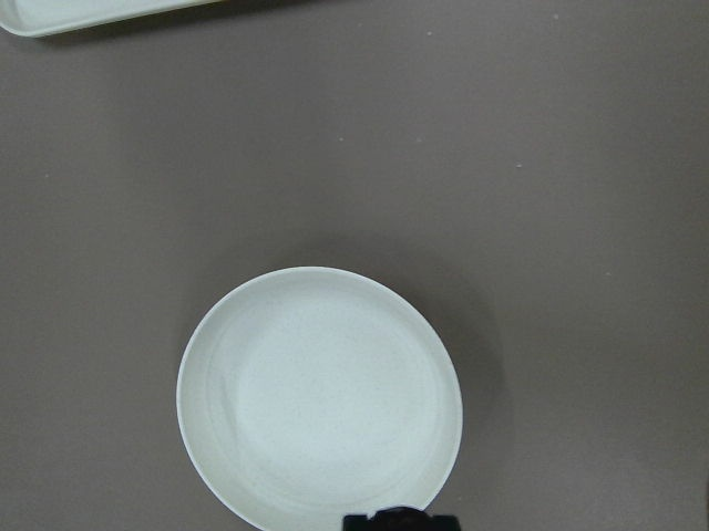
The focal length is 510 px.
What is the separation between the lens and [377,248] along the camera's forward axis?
35.3 cm

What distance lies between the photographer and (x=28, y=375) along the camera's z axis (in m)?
0.402

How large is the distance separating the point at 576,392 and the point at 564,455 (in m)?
0.046

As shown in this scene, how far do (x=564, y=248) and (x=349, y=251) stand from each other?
143mm

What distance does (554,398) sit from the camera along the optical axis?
1.145 ft

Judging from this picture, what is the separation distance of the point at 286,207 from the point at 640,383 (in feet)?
0.876

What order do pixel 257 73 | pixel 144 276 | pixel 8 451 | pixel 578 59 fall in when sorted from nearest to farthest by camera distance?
pixel 578 59 < pixel 257 73 < pixel 144 276 < pixel 8 451

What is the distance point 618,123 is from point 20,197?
1.394ft

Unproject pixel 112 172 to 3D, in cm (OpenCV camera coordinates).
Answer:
(-17.7, -6.7, 37.3)

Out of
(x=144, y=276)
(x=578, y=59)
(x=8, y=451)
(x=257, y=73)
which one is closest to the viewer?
(x=578, y=59)

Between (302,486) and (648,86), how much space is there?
0.351 m

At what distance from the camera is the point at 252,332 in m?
0.358

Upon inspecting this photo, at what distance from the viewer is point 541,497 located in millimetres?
357

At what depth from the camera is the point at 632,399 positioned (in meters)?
0.342

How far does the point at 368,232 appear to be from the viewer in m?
0.353

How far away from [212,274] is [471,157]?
0.654ft

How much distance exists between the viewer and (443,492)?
1.202ft

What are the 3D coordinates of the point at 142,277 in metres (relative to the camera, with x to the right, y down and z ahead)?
(-0.158, 0.010, 0.379)

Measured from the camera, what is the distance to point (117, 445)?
15.65 inches

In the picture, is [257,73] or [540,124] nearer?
[540,124]

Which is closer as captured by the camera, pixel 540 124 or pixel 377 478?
pixel 540 124

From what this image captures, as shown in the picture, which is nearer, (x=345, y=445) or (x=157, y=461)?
(x=345, y=445)

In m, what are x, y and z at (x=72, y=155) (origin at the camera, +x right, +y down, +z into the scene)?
(-0.208, -0.080, 0.375)
